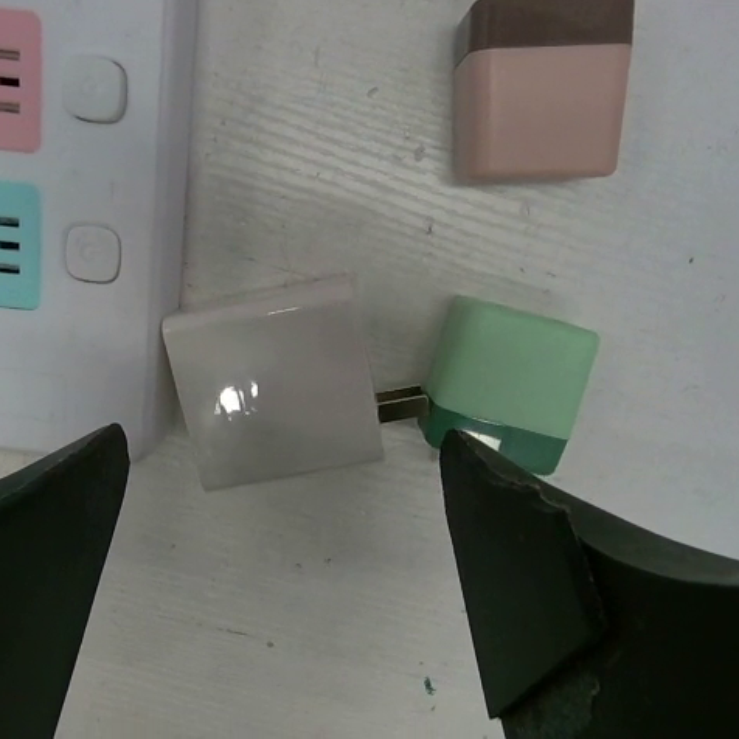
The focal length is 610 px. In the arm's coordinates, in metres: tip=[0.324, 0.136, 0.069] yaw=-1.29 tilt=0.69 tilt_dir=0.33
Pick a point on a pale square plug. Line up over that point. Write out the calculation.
Pale square plug: at (272, 401)
Spot straight below the gripper: (290, 414)
Error right in the image ≈ -0.005 m
Error up in the image ≈ 0.004 m
Image right, in the arm's axes = (cos(yaw), sin(yaw)) = (cos(-1.29), sin(-1.29)) = (0.277, -0.961)
Image up, in the arm's axes = (-sin(yaw), cos(yaw)) = (0.961, 0.277)
Move = error right × image right + error up × image up = -0.005 × (0.277, -0.961) + 0.004 × (0.961, 0.277) = (0.002, 0.006) m
New position = tip + move = (0.324, 0.136) + (0.002, 0.006) = (0.326, 0.142) m
Distance to move = √(0.002² + 0.006²) = 0.006 m
Lined up to begin with (within 0.02 m)? 0.006 < 0.02, so yes
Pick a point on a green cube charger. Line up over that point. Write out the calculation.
Green cube charger: at (510, 384)
Spot straight below the gripper: (290, 414)
Error right in the image ≈ 0.062 m
Error up in the image ≈ 0.009 m
Image right, in the arm's axes = (cos(yaw), sin(yaw)) = (cos(-1.29), sin(-1.29)) = (0.277, -0.961)
Image up, in the arm's axes = (-sin(yaw), cos(yaw)) = (0.961, 0.277)
Move = error right × image right + error up × image up = 0.062 × (0.277, -0.961) + 0.009 × (0.961, 0.277) = (0.026, -0.057) m
New position = tip + move = (0.324, 0.136) + (0.026, -0.057) = (0.350, 0.079) m
Distance to move = √(0.026² + (-0.057)²) = 0.063 m
Lined up to begin with (within 0.02 m)? 0.063 ≥ 0.02, so no
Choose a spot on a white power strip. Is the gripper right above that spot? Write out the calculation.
White power strip: at (30, 197)
Spot straight below the gripper: (290, 414)
Error right in the image ≈ -0.069 m
Error up in the image ≈ 0.060 m
Image right, in the arm's axes = (cos(yaw), sin(yaw)) = (cos(-1.29), sin(-1.29)) = (0.277, -0.961)
Image up, in the arm's axes = (-sin(yaw), cos(yaw)) = (0.961, 0.277)
Move = error right × image right + error up × image up = -0.069 × (0.277, -0.961) + 0.060 × (0.961, 0.277) = (0.039, 0.083) m
New position = tip + move = (0.324, 0.136) + (0.039, 0.083) = (0.363, 0.219) m
Distance to move = √(0.039² + 0.083²) = 0.092 m
Lined up (within 0.02 m)? 0.092 ≥ 0.02, so no
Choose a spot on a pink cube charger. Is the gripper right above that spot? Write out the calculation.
Pink cube charger: at (544, 86)
Spot straight below the gripper: (290, 414)
Error right in the image ≈ 0.065 m
Error up in the image ≈ 0.087 m
Image right, in the arm's axes = (cos(yaw), sin(yaw)) = (cos(-1.29), sin(-1.29)) = (0.277, -0.961)
Image up, in the arm's axes = (-sin(yaw), cos(yaw)) = (0.961, 0.277)
Move = error right × image right + error up × image up = 0.065 × (0.277, -0.961) + 0.087 × (0.961, 0.277) = (0.102, -0.038) m
New position = tip + move = (0.324, 0.136) + (0.102, -0.038) = (0.426, 0.098) m
Distance to move = √(0.102² + (-0.038)²) = 0.109 m
Lined up (within 0.02 m)? 0.109 ≥ 0.02, so no
